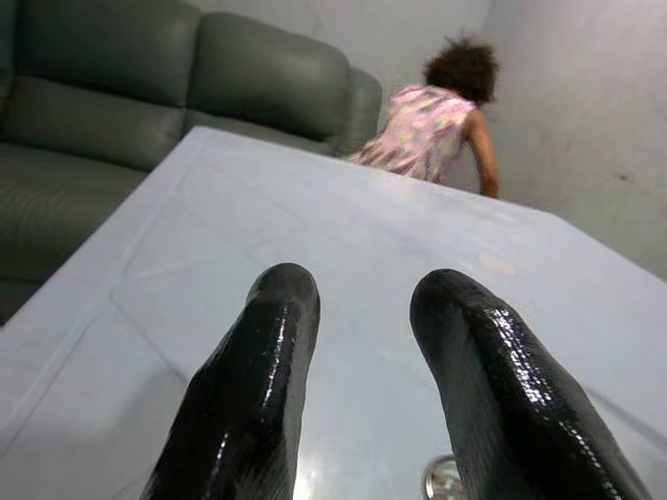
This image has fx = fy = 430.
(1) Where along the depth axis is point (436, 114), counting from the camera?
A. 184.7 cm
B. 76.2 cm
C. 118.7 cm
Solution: C. 118.7 cm
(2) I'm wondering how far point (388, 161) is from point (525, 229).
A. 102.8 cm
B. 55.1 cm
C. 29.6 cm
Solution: B. 55.1 cm
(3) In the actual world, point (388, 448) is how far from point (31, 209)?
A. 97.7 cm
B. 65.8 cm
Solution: A. 97.7 cm
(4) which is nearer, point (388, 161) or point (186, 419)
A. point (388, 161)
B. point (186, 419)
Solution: B. point (186, 419)
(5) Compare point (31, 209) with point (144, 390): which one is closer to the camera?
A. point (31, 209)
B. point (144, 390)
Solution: B. point (144, 390)
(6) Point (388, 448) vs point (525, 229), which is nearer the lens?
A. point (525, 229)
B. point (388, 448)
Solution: B. point (388, 448)
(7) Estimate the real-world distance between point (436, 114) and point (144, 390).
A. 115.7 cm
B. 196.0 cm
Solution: A. 115.7 cm
